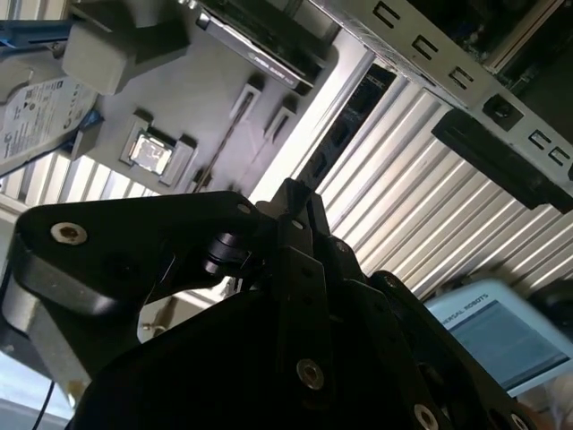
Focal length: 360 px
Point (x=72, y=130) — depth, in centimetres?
Close to 31.2 cm.

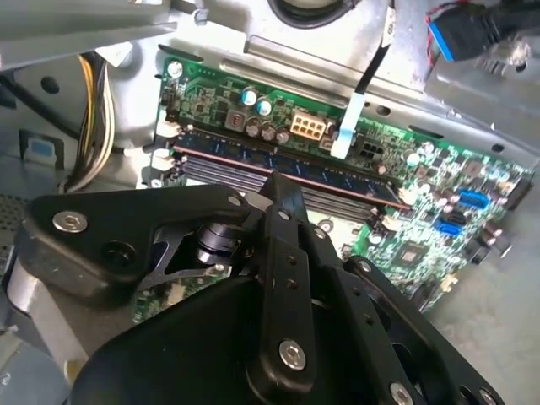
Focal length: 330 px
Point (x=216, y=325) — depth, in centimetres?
Close to 7.0 cm.

